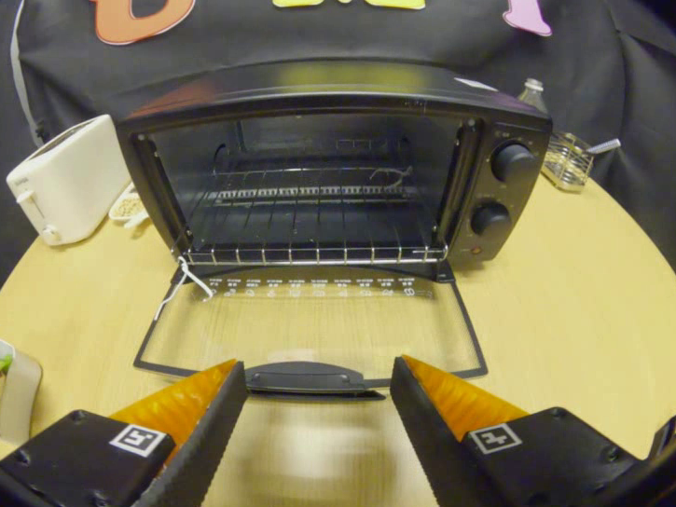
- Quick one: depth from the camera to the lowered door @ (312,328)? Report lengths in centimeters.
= 26.1
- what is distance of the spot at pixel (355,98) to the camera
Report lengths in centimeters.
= 16.8
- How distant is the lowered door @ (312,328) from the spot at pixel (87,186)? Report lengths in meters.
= 0.404
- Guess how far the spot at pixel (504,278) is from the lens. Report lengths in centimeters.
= 29.6
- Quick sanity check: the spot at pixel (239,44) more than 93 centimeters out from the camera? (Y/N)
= N
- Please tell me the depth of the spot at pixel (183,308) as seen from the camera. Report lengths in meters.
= 0.273
